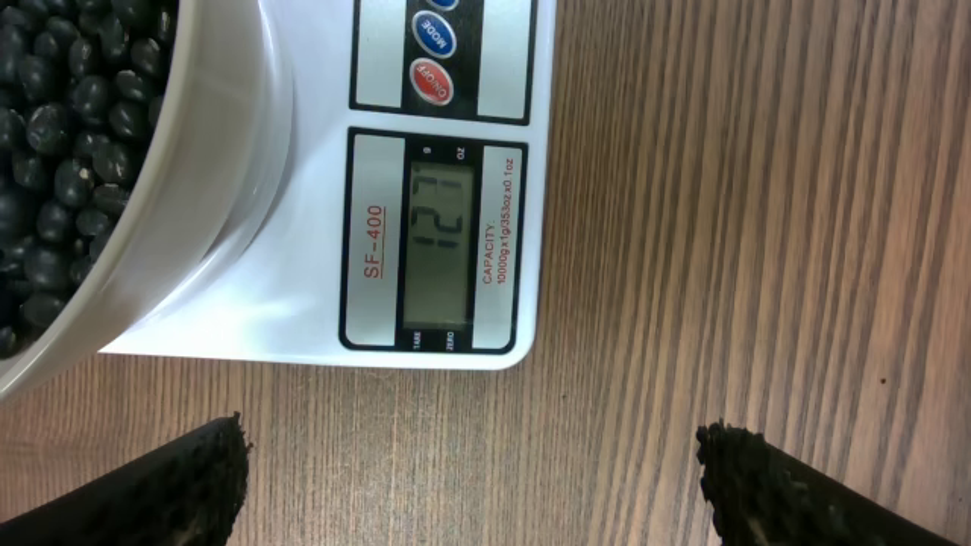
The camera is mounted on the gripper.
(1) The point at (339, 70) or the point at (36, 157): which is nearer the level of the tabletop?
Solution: the point at (339, 70)
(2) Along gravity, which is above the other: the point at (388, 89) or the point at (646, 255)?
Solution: the point at (388, 89)
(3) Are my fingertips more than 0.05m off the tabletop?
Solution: yes
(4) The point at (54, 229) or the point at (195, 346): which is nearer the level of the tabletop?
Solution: the point at (195, 346)
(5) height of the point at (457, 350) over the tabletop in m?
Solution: approx. 0.019m
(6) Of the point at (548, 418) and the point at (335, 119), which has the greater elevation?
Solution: the point at (335, 119)
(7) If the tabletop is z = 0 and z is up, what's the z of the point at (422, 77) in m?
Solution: approx. 0.020m
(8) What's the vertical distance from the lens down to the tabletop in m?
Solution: approx. 0.174m
